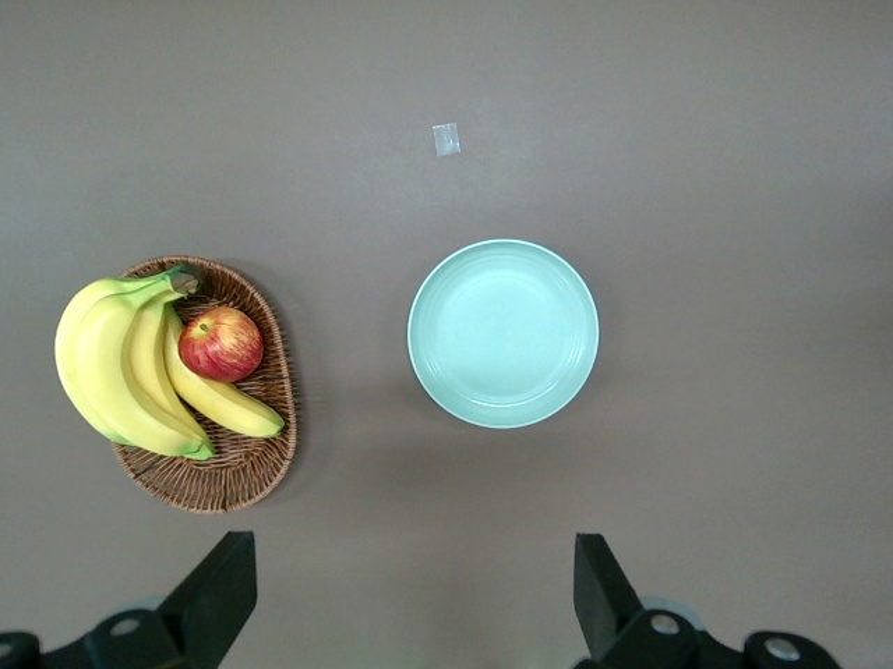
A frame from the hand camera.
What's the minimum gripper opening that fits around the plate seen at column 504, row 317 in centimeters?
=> 19.6 cm
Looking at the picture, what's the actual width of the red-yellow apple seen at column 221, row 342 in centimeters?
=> 7.9 cm
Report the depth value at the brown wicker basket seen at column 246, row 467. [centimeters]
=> 60.2 cm
